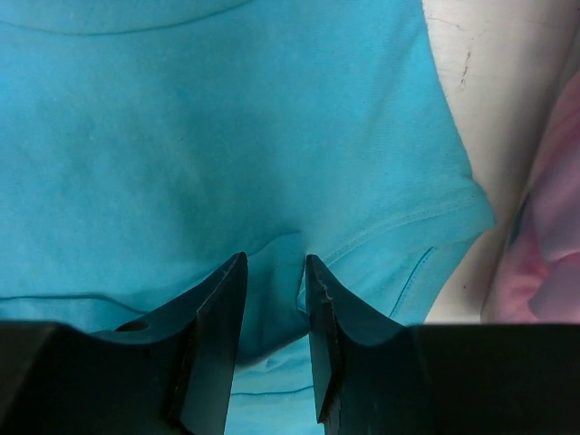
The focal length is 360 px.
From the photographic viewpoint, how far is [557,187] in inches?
5.01

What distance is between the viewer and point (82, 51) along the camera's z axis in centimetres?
11.3

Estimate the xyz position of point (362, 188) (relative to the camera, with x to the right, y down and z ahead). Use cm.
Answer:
(3.1, -1.5, 15.3)

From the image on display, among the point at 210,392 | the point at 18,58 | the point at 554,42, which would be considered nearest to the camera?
the point at 210,392

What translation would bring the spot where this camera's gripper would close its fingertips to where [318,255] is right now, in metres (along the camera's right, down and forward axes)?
(0.020, -0.001, 0.018)

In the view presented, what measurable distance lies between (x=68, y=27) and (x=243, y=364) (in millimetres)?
153

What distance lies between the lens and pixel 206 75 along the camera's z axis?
0.122 m

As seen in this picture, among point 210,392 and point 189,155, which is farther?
point 189,155

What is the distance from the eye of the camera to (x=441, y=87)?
137mm

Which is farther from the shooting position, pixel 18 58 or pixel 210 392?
pixel 18 58

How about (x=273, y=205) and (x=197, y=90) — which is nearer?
(x=197, y=90)

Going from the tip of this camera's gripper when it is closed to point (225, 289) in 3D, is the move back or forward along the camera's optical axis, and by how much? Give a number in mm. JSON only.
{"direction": "back", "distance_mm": 45}

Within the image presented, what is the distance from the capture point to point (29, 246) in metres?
0.147

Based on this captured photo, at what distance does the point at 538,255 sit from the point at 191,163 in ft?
0.488

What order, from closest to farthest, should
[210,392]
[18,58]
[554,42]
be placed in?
[210,392]
[18,58]
[554,42]

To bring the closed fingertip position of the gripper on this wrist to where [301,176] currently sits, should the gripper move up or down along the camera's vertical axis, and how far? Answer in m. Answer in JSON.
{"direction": "up", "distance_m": 0.036}

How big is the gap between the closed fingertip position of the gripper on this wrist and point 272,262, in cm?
1.4

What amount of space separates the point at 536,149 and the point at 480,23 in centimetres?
6.3

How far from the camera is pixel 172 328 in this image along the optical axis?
0.074 meters

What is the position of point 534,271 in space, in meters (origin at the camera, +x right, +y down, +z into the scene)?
(0.106, 0.021, 0.153)

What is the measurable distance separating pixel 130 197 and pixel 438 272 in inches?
5.95

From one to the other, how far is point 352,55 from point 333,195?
5.5cm

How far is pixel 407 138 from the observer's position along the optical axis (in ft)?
0.476

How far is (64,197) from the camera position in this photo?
0.456 feet

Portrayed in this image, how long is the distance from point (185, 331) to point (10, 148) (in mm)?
109

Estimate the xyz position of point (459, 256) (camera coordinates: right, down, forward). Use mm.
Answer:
(86, 17, 180)

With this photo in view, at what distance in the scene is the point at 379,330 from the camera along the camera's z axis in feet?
0.245
